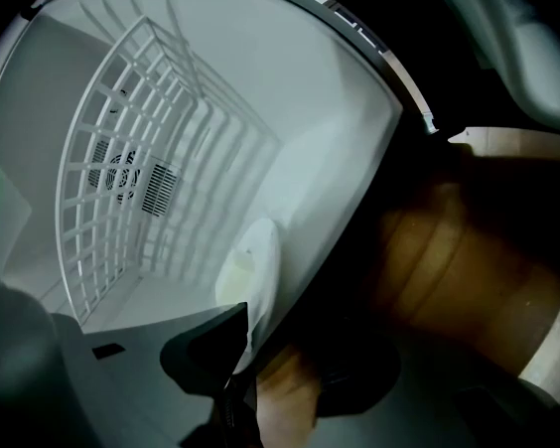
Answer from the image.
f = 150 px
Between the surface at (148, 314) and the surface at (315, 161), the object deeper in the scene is the surface at (148, 314).
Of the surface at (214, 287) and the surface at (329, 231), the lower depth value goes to the surface at (329, 231).
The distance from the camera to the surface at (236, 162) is 0.235 metres.
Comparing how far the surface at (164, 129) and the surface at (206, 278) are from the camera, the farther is the surface at (206, 278).
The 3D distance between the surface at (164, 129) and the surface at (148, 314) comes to 0.294 metres.
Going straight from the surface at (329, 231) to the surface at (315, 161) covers 0.076 metres.
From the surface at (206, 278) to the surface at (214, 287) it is 0.029 metres.
